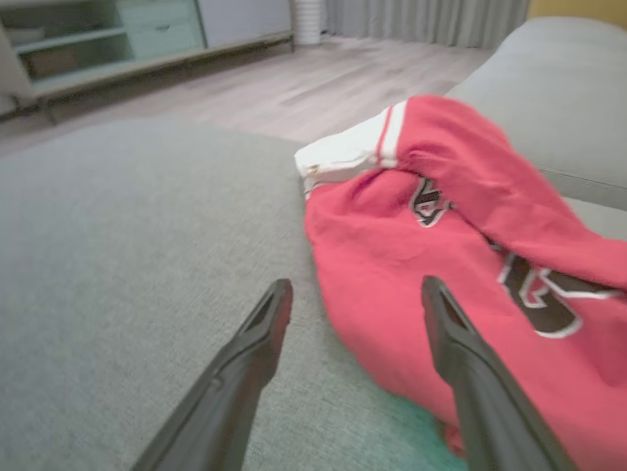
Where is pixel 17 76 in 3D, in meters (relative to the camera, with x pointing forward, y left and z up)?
(1.538, 1.279, 0.689)

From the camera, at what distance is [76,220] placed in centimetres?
28.0

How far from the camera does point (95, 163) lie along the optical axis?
1.226 ft

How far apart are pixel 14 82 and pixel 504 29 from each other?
11.017 feet

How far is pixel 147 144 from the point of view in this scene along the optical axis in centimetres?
41.3

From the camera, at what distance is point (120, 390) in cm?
16.1

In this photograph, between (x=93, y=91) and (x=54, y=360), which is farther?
(x=93, y=91)

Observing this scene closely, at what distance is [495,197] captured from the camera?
0.18 m

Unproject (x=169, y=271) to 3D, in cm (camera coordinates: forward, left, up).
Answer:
(21.9, 9.2, -2.4)

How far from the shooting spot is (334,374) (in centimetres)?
15.1

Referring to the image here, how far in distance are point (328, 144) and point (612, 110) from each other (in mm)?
524

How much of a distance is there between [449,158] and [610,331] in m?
0.13

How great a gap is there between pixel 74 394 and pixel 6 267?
136mm

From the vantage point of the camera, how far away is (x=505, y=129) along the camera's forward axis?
0.46 metres

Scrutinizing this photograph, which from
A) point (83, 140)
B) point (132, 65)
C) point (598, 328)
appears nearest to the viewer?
point (598, 328)

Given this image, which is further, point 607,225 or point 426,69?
point 426,69

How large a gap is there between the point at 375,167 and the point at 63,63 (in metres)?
2.19

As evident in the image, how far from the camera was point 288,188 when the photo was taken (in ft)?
0.97

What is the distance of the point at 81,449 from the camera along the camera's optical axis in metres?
0.14

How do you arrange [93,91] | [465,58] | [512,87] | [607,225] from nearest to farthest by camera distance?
[607,225], [512,87], [93,91], [465,58]

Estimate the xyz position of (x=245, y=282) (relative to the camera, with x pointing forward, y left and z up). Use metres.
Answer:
(0.203, 0.041, -0.029)

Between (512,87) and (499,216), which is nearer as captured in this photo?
(499,216)

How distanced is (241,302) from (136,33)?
212.4cm
